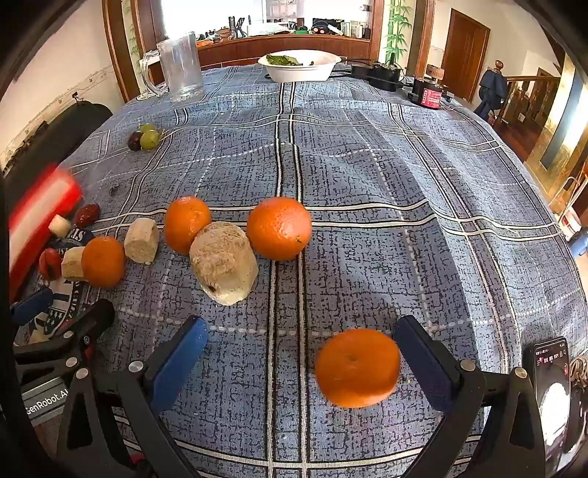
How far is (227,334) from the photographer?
109 millimetres

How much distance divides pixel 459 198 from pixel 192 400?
249 mm

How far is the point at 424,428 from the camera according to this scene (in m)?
0.076

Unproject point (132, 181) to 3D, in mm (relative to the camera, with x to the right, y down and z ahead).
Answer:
(-180, -77, 184)

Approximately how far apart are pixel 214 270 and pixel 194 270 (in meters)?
0.013

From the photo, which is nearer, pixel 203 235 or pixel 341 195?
pixel 203 235

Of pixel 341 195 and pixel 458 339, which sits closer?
pixel 458 339

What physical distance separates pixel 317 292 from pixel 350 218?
0.058 m

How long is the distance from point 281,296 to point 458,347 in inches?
4.12

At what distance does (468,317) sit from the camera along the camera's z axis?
9.5cm

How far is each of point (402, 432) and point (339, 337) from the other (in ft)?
0.212

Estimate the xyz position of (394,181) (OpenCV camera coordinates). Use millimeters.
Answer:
(76, -58, 164)

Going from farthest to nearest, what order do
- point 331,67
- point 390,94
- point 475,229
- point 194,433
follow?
point 390,94
point 331,67
point 475,229
point 194,433

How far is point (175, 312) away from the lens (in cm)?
11.4

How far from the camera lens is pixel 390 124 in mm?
240

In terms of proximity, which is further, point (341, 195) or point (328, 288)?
point (341, 195)

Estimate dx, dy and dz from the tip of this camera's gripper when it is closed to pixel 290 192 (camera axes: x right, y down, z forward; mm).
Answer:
(-8, -82, 36)

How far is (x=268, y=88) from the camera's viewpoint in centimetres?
25.3

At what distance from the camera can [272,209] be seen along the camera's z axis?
0.368ft

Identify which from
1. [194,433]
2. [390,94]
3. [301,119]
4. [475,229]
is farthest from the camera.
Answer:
[390,94]

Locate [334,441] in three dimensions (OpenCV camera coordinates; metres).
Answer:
(0.016, 0.088, 0.077)

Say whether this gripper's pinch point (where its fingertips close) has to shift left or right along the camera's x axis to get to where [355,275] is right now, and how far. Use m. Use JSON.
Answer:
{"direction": "right", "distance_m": 0.030}

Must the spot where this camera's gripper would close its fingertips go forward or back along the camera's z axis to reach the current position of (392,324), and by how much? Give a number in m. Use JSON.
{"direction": "back", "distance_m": 0.019}

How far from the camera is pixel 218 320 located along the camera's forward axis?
0.113 metres

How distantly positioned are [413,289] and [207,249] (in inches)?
4.60

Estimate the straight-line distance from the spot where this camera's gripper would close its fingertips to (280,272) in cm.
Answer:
2.8

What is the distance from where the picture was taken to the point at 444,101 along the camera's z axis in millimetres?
322
